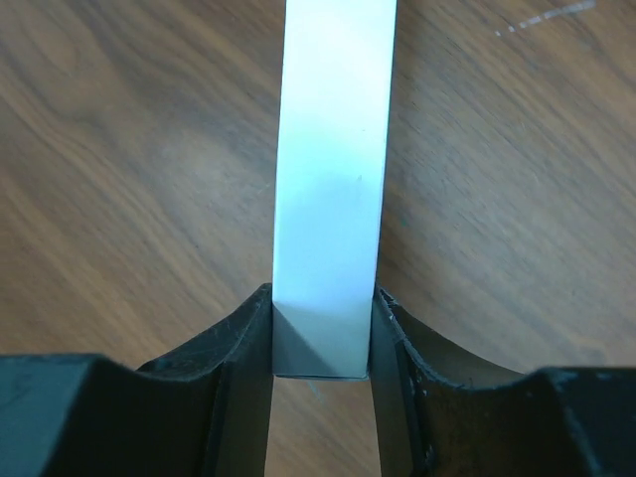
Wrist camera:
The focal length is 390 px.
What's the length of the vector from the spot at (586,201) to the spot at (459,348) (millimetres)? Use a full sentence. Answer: The straight-line distance between the spot at (586,201) and the spot at (459,348) is 120 millimetres.
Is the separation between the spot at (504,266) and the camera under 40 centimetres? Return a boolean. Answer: true
